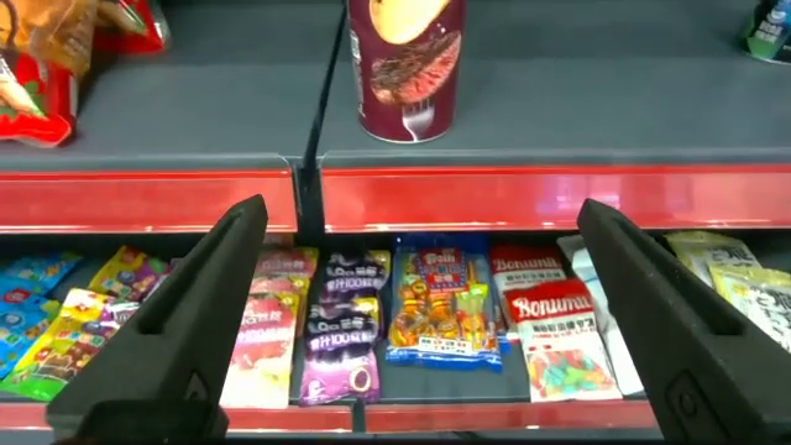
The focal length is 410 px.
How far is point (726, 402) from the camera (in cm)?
7.0
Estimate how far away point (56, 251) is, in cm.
71.9
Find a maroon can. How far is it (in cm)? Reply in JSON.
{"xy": [406, 62], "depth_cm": 22.1}
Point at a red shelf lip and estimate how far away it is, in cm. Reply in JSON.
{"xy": [519, 197], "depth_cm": 25.0}
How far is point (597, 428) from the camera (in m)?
0.555
